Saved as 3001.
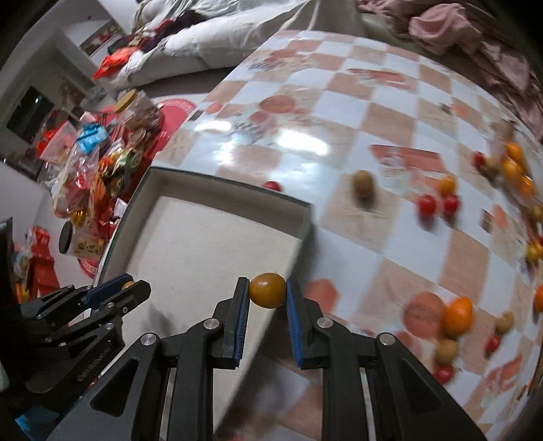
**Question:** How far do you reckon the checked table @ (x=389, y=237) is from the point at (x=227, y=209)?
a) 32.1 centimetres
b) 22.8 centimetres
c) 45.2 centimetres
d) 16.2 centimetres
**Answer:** d) 16.2 centimetres

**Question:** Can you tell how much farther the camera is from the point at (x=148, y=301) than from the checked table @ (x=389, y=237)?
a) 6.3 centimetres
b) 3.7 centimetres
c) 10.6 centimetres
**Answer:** b) 3.7 centimetres

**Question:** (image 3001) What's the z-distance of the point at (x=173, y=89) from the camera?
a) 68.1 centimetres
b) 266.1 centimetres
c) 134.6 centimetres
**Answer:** c) 134.6 centimetres

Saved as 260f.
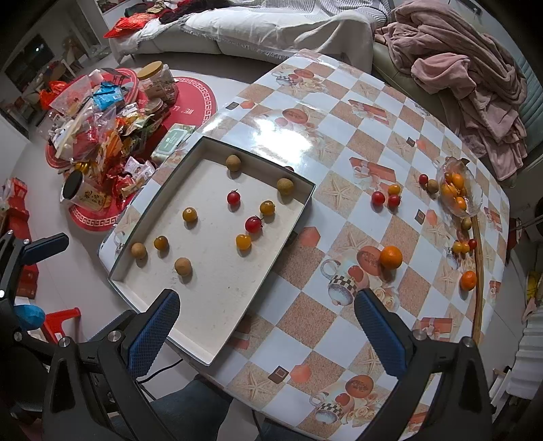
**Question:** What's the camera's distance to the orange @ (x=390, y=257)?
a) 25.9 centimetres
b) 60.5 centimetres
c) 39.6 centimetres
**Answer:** a) 25.9 centimetres

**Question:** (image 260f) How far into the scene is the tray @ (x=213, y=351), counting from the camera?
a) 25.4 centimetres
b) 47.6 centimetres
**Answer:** a) 25.4 centimetres

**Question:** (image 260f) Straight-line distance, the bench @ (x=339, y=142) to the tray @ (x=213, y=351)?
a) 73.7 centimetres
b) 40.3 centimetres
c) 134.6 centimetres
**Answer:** b) 40.3 centimetres

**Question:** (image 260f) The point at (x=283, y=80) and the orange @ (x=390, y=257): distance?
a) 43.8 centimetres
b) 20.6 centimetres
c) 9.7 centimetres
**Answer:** a) 43.8 centimetres

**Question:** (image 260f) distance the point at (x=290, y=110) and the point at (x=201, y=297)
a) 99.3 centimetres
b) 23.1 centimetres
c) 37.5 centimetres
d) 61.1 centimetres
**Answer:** c) 37.5 centimetres

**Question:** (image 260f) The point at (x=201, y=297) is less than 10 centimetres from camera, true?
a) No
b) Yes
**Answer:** a) No

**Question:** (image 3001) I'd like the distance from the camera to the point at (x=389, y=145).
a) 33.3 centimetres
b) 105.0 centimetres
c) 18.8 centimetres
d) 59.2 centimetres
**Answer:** c) 18.8 centimetres

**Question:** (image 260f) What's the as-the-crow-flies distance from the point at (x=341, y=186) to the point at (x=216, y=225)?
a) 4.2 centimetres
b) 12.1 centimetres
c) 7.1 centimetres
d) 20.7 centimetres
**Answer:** d) 20.7 centimetres

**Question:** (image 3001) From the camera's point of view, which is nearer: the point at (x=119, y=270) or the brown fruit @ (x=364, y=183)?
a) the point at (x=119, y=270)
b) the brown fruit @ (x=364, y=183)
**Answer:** b) the brown fruit @ (x=364, y=183)

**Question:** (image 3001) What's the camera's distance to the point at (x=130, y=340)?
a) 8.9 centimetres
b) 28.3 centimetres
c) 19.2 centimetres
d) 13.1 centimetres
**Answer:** c) 19.2 centimetres

